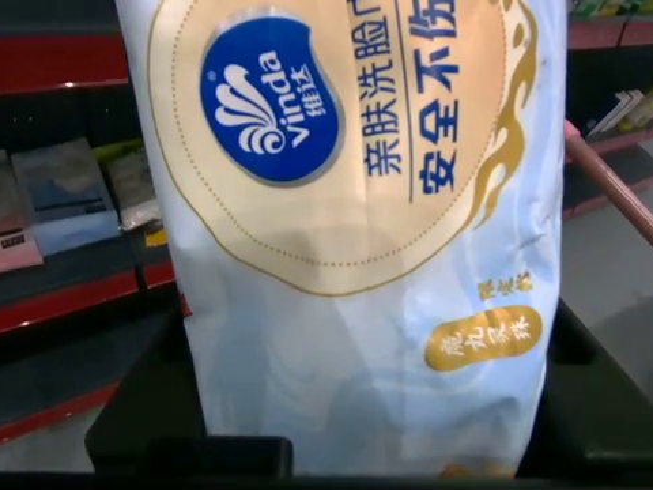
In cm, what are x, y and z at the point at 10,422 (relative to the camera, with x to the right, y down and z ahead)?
(-64.7, 36.3, 90.3)

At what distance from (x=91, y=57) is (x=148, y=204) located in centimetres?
35.1

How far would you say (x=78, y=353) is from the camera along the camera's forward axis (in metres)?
0.99

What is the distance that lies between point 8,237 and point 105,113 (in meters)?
0.27

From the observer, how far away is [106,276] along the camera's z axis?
2.333 ft

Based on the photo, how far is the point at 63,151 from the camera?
2.490 ft

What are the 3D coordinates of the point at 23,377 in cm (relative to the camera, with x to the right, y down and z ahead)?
(-64.5, 28.3, 94.1)

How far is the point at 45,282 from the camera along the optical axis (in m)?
0.67

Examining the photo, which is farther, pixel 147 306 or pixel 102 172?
pixel 147 306

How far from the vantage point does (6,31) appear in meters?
0.36

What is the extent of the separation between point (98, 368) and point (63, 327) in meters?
0.12

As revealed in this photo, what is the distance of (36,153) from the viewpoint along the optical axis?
0.74 meters

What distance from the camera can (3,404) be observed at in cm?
91.1

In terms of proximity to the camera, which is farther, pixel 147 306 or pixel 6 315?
pixel 147 306

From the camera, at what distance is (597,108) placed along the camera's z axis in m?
1.39

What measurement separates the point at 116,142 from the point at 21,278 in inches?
11.95

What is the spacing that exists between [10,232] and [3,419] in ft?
1.60

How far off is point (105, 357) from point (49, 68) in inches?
31.08

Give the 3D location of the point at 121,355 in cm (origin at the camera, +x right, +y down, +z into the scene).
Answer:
(-46.8, 25.4, 101.6)

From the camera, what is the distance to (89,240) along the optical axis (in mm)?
710
